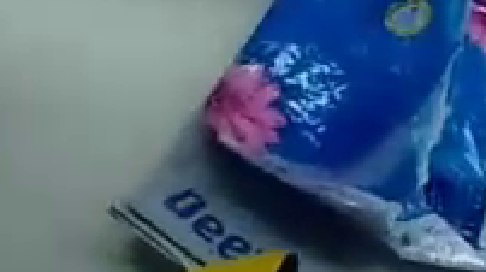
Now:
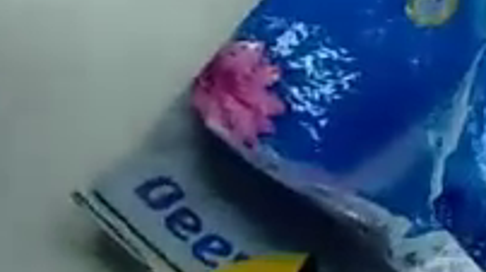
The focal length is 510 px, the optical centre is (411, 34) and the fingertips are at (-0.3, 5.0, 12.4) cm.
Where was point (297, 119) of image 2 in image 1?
[297, 128]
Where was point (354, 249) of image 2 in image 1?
[354, 234]
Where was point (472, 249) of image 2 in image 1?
[463, 229]
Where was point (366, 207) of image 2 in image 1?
[363, 196]
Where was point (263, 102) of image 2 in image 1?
[267, 116]
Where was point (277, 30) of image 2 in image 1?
[274, 52]
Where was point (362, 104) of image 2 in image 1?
[353, 111]
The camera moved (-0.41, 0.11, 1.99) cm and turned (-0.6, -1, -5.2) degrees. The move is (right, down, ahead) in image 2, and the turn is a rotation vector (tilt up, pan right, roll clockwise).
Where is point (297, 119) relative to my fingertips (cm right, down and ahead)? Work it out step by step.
Same point in image 1: (297, 128)
Lens distortion: small
Corrected for the turn = (297, 128) rotated by (0.6, 1, 5.2) degrees = (299, 112)
Shift in y = 112 - 119 = -7 px, too small to triangulate
Estimated depth ≈ 13.0 cm
Right of the camera = (x - centre x) * depth / focal length = (297 - 411) * 13.0 / 510 = -2.9 cm
Down from the camera = (y - centre y) * depth / focal length = (119 - 34) * 13.0 / 510 = 2.2 cm
Offset = (right, down, depth) - fingertips = (-2.9, 2.2, 13.0) - (-0.3, 5.0, 12.4) = (-2.6, -2.8, 0.6) cm
Between the fingers? no
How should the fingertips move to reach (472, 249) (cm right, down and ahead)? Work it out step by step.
Same point in image 1: (463, 229)
Lens distortion: too large to triangulate
Estimated depth ≈ 14.0 cm
Right of the camera ≈ 1.8 cm
Down from the camera ≈ 6.3 cm
Offset = (right, down, depth) - fingertips = (1.8, 6.3, 14.0) - (-0.3, 5.0, 12.4) = (2.1, 1.3, 1.6) cm
Between the fingers? no
